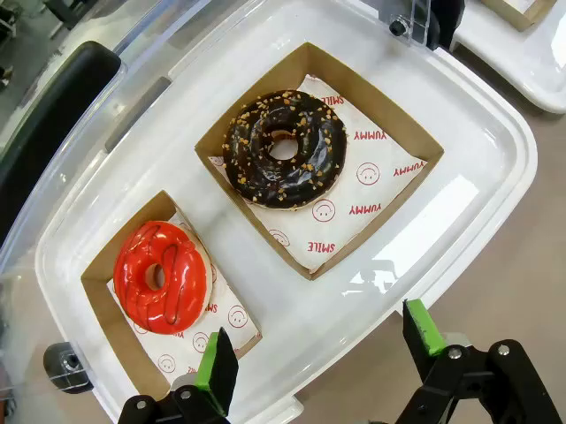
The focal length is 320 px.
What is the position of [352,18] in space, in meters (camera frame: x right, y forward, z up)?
(0.069, 0.247, 0.182)

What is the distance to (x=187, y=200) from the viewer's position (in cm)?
25.5

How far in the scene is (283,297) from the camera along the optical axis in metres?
0.232

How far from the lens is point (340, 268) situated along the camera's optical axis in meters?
0.230

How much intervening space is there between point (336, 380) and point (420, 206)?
0.492 feet

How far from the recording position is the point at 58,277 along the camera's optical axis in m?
0.257

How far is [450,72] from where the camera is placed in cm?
21.9

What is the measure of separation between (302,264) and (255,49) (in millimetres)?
195

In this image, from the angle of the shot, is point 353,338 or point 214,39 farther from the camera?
point 214,39

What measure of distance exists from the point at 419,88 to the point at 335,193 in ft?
0.391

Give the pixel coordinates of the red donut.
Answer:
(162, 276)

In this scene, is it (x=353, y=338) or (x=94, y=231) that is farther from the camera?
(x=94, y=231)

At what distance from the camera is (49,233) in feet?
0.872

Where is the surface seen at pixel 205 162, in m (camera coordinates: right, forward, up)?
(-0.055, 0.241, 0.044)

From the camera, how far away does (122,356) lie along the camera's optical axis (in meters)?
0.217

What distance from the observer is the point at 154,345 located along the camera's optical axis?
0.234m

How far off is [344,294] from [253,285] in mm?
68
